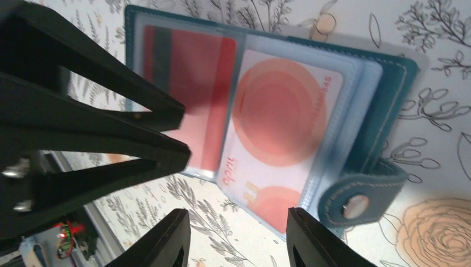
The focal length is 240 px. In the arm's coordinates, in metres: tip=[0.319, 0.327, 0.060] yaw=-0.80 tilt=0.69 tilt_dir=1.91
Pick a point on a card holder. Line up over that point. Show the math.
Card holder: at (306, 97)
Going straight down, the gripper lands at: (283, 191)
Gap right in the image ≈ 0.011 m
Gap up in the image ≈ 0.048 m
Image right, in the arm's axes = (cos(yaw), sin(yaw)) = (cos(-0.80), sin(-0.80)) = (0.697, -0.717)
Image up, in the arm's axes = (-sin(yaw), cos(yaw)) = (0.717, 0.697)
Move = gap right × image right + gap up × image up = 0.011 × (0.697, -0.717) + 0.048 × (0.717, 0.697) = (0.042, 0.026) m
New position = tip + move = (0.319, 0.327) + (0.042, 0.026) = (0.361, 0.353) m
Distance to move = √(0.042² + 0.026²) = 0.049 m
Already lined up (within 0.02 m)? 0.049 ≥ 0.02, so no
